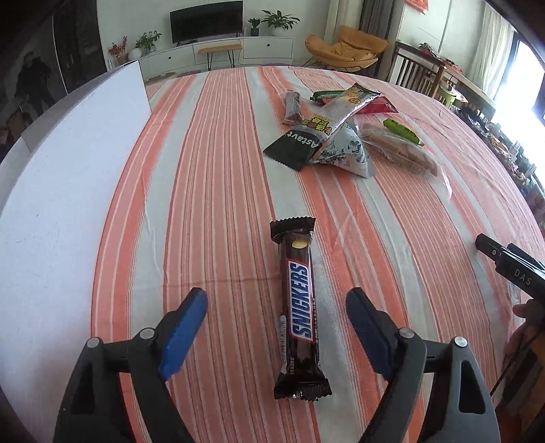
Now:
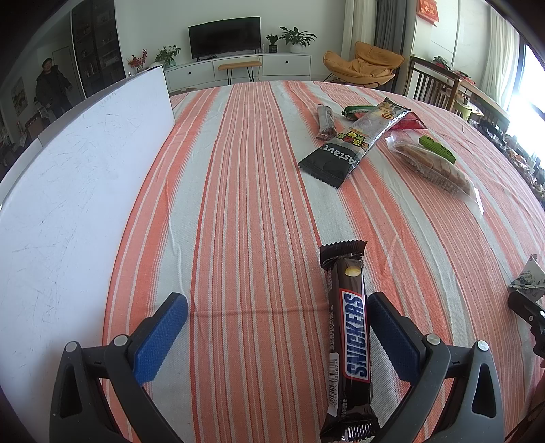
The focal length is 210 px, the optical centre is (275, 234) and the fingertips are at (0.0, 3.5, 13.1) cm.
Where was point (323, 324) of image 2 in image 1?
[275, 290]
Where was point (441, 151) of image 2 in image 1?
[405, 133]
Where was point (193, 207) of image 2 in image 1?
[166, 192]
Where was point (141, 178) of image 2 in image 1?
[120, 168]
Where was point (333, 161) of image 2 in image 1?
[296, 146]
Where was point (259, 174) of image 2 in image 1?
[225, 160]
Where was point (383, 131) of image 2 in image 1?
[348, 115]
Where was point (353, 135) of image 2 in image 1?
[317, 121]
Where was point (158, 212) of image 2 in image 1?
[135, 199]
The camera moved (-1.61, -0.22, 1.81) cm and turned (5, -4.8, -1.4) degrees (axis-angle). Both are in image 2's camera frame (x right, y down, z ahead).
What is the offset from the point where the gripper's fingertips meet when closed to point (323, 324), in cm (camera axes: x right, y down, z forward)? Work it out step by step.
Match in image 1: (275, 290)
Lens distortion: too large to triangulate
Depth ≈ 10.4 cm
Right of the camera ≈ 2.6 cm
Down from the camera ≈ 4.8 cm
From the fingertips = (right, down, depth) - fingertips = (2.6, 4.8, 10.4) - (0.0, 3.5, 13.1) = (2.6, 1.3, -2.7) cm
Between the fingers? maybe
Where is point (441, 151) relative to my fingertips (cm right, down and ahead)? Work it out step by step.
Match in image 1: (405, 133)
Lens distortion: too large to triangulate
Depth ≈ 18.3 cm
Right of the camera ≈ 20.5 cm
Down from the camera ≈ -10.2 cm
From the fingertips = (right, down, depth) - fingertips = (20.5, -10.2, 18.3) - (0.0, 3.5, 13.1) = (20.5, -13.7, 5.2) cm
Between the fingers? no
